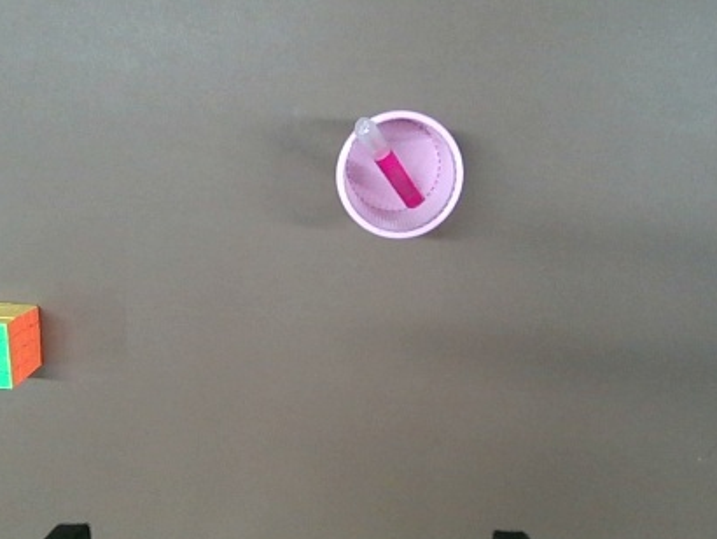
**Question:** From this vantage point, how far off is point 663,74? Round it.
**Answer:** 57cm

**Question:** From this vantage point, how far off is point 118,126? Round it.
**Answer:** 58cm

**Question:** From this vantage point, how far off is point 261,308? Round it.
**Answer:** 61cm

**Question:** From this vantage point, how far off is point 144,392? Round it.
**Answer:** 63cm

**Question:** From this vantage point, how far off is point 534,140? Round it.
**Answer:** 58cm

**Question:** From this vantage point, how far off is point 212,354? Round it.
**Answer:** 62cm

